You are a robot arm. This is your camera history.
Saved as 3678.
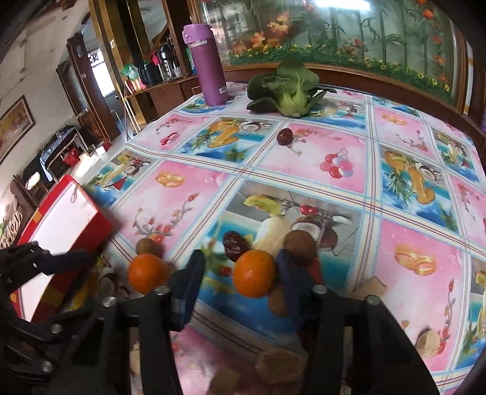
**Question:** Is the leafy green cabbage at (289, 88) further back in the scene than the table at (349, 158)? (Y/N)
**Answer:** Y

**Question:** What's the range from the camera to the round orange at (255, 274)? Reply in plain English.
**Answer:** Looking through the camera, the round orange at (255, 274) is about 0.104 metres away.

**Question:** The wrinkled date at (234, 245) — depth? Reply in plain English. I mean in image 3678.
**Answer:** The wrinkled date at (234, 245) has a depth from the camera of 0.136 metres.

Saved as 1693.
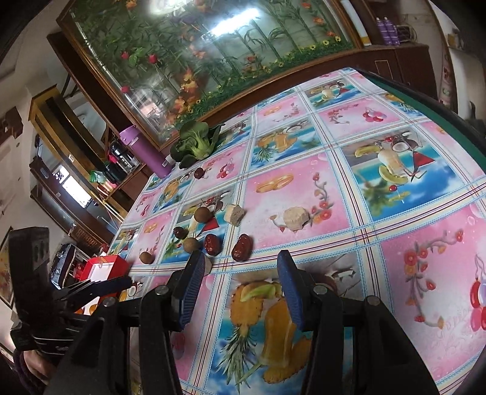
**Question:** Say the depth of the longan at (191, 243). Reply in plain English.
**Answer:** The longan at (191, 243) is at a depth of 0.229 metres.

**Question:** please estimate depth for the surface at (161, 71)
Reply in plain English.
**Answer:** The camera sees the surface at (161, 71) at a depth of 1.033 metres.

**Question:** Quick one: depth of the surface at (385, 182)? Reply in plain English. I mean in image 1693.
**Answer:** The scene depth at the surface at (385, 182) is 0.148 metres.

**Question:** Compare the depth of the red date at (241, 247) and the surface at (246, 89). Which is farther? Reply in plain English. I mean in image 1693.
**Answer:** Comparing the red date at (241, 247) with the surface at (246, 89), the object at greater depth is the surface at (246, 89).

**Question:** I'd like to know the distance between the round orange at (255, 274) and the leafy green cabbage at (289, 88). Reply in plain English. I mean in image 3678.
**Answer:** As the crow flies, the round orange at (255, 274) to the leafy green cabbage at (289, 88) is 0.276 metres.

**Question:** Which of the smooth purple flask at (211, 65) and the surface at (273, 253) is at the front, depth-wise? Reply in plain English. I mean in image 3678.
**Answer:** Between the smooth purple flask at (211, 65) and the surface at (273, 253), the one more in the foreground is the surface at (273, 253).

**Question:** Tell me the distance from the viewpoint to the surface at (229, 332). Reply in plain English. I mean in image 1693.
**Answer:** The scene depth at the surface at (229, 332) is 0.137 metres.

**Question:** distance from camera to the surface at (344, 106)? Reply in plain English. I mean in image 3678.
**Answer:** The surface at (344, 106) sits 0.293 metres from the camera.

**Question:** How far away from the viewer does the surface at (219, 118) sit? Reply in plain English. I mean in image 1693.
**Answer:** The camera is separated from the surface at (219, 118) by 1.217 metres.

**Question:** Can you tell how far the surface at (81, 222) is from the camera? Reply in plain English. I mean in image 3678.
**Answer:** Measured from the camera, the surface at (81, 222) is 0.195 metres away.

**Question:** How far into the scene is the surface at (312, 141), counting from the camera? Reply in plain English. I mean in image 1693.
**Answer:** The image puts the surface at (312, 141) at a depth of 0.261 metres.

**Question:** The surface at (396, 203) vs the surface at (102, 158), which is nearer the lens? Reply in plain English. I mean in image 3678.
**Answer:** In the depth comparison of the surface at (396, 203) and the surface at (102, 158), the closer one is the surface at (396, 203).

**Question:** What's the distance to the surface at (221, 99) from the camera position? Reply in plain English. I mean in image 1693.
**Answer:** Measured from the camera, the surface at (221, 99) is 1.191 metres away.

